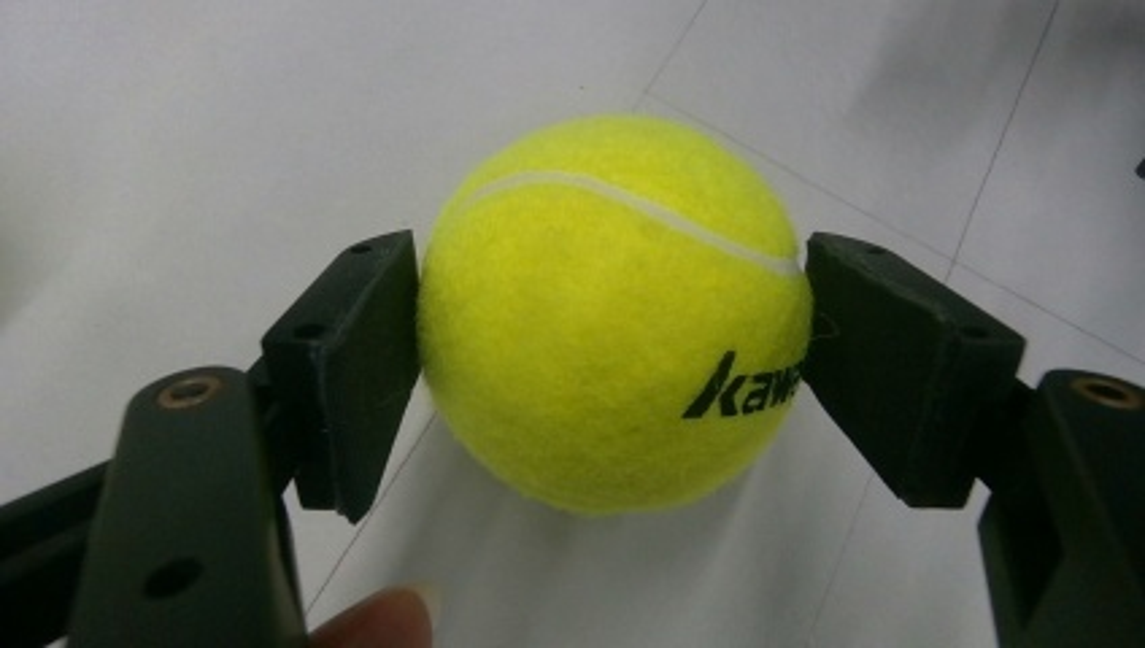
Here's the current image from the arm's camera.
Width of the tennis ball near (614, 309) please. (in millimeters)
56 mm

